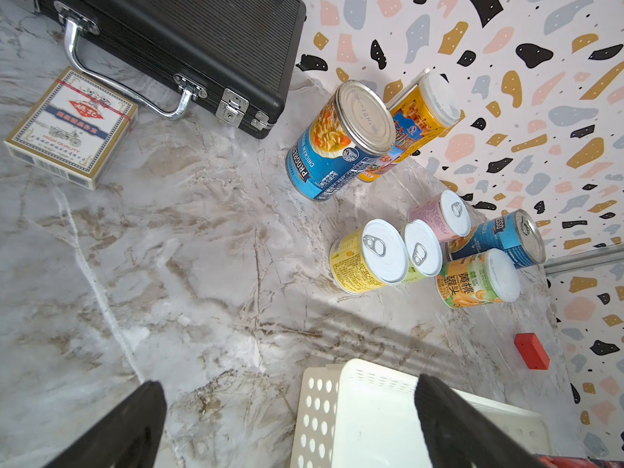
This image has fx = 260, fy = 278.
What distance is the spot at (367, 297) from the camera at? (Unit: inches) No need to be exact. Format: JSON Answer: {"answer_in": 14}
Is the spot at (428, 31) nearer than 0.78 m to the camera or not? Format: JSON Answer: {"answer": true}
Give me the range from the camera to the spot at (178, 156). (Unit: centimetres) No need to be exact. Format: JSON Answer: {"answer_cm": 27}
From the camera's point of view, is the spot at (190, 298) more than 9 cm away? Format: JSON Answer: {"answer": true}
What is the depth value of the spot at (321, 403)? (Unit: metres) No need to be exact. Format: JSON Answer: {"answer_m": 0.22}
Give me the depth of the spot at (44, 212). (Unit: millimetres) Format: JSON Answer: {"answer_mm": 192}
